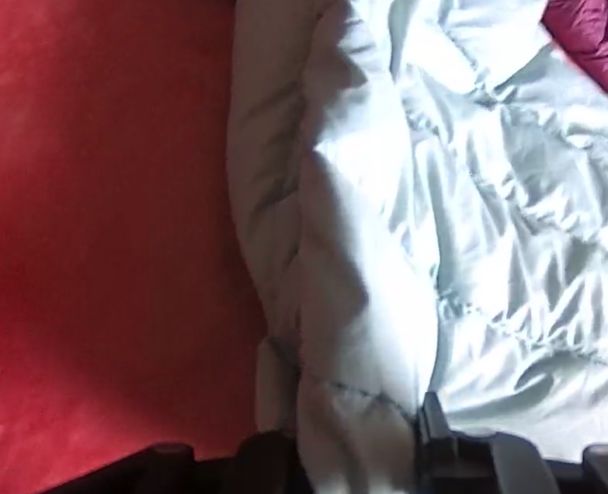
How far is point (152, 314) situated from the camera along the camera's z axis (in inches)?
6.60

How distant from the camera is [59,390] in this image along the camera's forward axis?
14.5 centimetres

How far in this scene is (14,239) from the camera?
15.7 cm

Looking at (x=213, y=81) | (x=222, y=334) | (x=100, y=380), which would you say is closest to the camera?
(x=100, y=380)

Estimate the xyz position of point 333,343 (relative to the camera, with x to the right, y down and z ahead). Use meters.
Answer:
(0.006, 0.019, 0.114)

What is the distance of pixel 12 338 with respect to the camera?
145 mm

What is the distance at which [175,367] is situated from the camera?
0.164 meters

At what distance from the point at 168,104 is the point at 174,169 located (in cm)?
3.0

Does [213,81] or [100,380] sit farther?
[213,81]

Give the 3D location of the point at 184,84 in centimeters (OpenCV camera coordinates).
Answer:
(-4.7, -6.3, 21.6)

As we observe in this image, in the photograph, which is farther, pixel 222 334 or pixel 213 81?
pixel 213 81

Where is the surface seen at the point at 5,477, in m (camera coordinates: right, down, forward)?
(-0.080, 0.058, 0.128)

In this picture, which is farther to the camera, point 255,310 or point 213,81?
point 213,81

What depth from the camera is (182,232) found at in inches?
7.28

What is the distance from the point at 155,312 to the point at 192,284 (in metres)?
0.016

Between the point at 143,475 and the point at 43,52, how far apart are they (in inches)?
6.58

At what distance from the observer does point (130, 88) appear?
0.665 ft

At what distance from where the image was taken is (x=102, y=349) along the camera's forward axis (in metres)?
0.156

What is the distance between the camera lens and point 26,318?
0.150 meters

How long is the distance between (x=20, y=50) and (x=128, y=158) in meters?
0.062

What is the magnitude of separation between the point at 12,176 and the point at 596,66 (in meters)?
0.513

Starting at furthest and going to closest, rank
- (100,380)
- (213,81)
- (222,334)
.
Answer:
(213,81) > (222,334) > (100,380)

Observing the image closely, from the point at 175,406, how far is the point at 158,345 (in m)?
0.019
